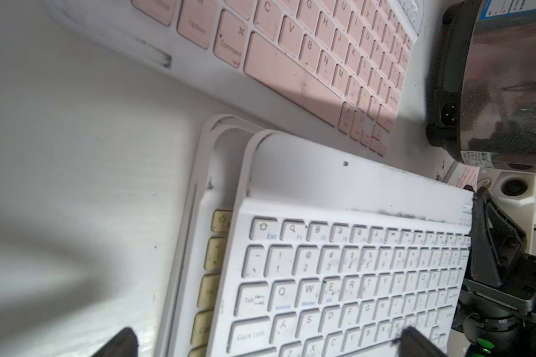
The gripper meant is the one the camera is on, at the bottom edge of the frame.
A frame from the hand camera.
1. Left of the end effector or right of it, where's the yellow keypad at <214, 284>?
The side of the gripper that the yellow keypad at <214, 284> is on is the left.
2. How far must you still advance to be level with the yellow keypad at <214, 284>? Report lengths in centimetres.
The remaining forward travel before the fingers are even with the yellow keypad at <214, 284> is 2.7 cm.
